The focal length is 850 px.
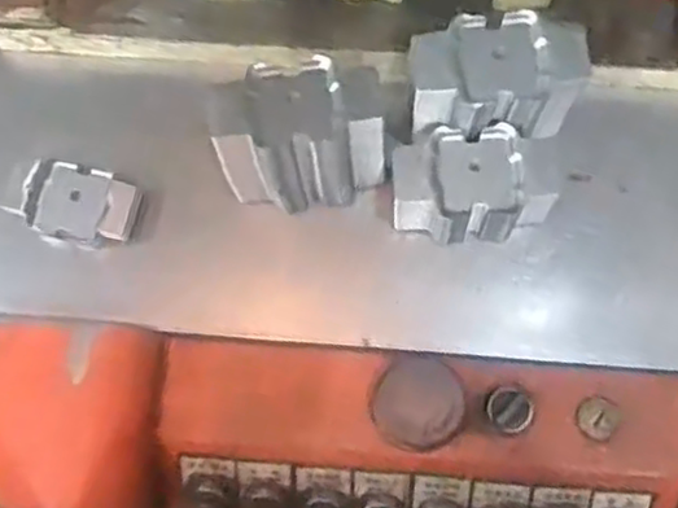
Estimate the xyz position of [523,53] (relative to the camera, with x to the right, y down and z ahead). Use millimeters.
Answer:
(110, -120, 515)

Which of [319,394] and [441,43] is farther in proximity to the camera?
[319,394]

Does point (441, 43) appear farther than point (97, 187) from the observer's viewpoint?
No

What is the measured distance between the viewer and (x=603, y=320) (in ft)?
1.880

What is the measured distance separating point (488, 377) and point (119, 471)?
9.87 inches

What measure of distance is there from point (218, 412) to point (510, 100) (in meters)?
0.278

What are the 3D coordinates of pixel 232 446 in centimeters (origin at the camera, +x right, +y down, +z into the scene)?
(-7.2, 13.0, 56.9)

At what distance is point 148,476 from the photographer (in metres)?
0.571

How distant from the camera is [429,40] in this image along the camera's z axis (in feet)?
1.669

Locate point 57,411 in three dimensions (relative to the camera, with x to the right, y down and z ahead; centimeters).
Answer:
(-17.7, 9.9, 53.2)

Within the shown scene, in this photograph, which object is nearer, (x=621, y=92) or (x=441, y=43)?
(x=441, y=43)

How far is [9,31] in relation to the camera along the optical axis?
2.008 feet

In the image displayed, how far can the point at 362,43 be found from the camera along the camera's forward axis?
597 mm

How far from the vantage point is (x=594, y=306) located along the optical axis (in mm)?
577

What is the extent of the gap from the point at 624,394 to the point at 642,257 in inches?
3.78

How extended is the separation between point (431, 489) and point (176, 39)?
0.361 meters

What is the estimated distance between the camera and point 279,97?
51.7 centimetres

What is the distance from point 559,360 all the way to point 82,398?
12.34 inches

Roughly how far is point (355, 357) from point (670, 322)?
0.211 meters

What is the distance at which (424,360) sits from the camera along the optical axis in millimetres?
547

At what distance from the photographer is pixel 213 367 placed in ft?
1.892
